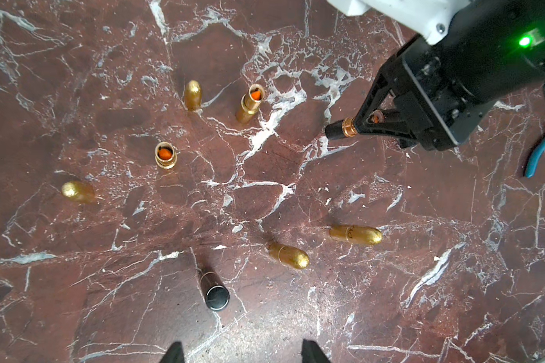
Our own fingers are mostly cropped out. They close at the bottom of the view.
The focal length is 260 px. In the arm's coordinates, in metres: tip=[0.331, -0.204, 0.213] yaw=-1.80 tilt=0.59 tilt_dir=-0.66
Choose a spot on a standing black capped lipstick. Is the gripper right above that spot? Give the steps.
Standing black capped lipstick: pixel (213, 291)
Where the gripper would land: (194, 265)
Error right in the image: about 0.008 m
Error up in the image: about -0.007 m
Image right, in the arm's axes = (cos(yaw), sin(yaw)) = (cos(-1.80), sin(-1.80)) = (-0.227, -0.974)
Image up, in the arm's axes = (-sin(yaw), cos(yaw)) = (0.974, -0.227)
Move = error right * image right + error up * image up = 0.008 * (-0.227, -0.974) + (-0.007) * (0.974, -0.227) = (-0.009, -0.006) m
New position = tip + move = (0.331, -0.204) + (-0.009, -0.006) = (0.322, -0.210) m
Distance to move = sqrt((-0.009)^2 + (-0.006)^2) = 0.011 m
Lined up (within 0.02 m)? 0.011 < 0.02, so yes
